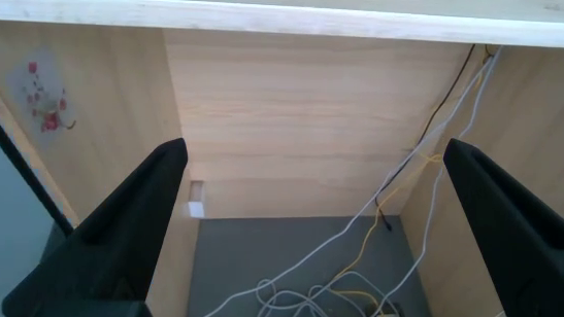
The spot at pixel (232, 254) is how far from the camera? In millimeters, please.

1126 mm.

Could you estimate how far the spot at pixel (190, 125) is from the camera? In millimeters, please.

914 mm.

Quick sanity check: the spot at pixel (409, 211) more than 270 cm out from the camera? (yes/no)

No.

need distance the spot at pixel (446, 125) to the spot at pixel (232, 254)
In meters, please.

0.779 m.

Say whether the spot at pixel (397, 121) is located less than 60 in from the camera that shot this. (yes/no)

Yes.

